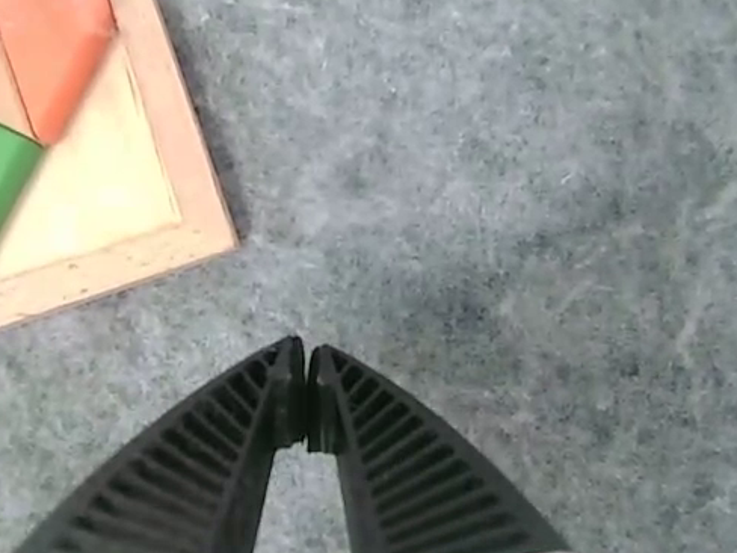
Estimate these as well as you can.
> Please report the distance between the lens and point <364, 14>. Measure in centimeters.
16.9cm
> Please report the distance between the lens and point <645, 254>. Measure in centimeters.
17.2cm
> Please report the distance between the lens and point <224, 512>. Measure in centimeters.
8.9cm
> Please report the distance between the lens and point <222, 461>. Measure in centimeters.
9.8cm
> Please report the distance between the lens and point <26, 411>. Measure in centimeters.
15.9cm
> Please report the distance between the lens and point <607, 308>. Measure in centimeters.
17.1cm
